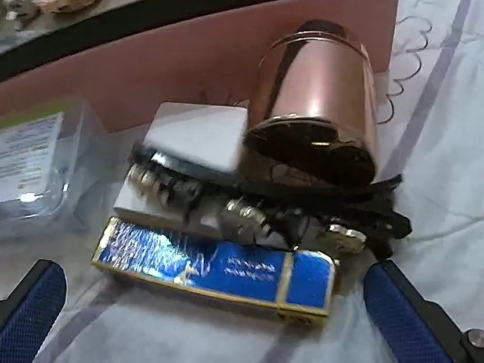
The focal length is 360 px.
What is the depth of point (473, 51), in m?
0.149
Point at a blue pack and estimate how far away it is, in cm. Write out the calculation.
Pixel: (220, 268)
Opposite edges: (208, 298), (218, 240)
Apparent size = sqrt((218 - 208)**2 + (298 - 240)**2) = 59 px
Physical size ~ 1.8 cm
Distance = focal length * physical size / apparent size = 360 * 1.8 / 59 = 11.0 cm
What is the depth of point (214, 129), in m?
0.128
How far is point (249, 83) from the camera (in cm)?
15.0
